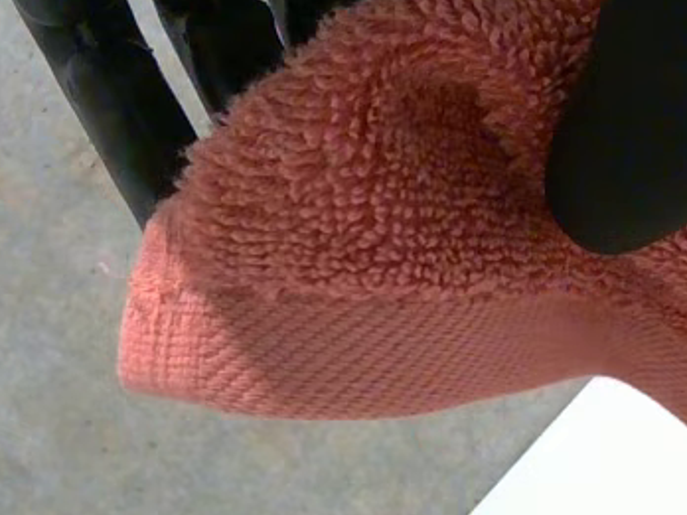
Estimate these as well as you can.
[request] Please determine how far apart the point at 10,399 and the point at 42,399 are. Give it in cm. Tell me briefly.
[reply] The point at 10,399 and the point at 42,399 are 2.3 centimeters apart.
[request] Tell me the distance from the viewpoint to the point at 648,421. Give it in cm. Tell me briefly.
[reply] Along the camera's viewing axis, the point at 648,421 is 47.1 centimeters out.
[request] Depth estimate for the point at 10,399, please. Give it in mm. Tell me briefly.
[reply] In camera coordinates, the point at 10,399 has a depth of 607 millimeters.
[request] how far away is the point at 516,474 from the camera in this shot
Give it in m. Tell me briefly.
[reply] The distance between the lens and the point at 516,474 is 0.591 meters.
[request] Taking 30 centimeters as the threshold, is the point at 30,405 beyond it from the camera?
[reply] yes
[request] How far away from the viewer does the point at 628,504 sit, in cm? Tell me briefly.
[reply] Seen from the camera, the point at 628,504 lies at a depth of 41.3 centimeters.
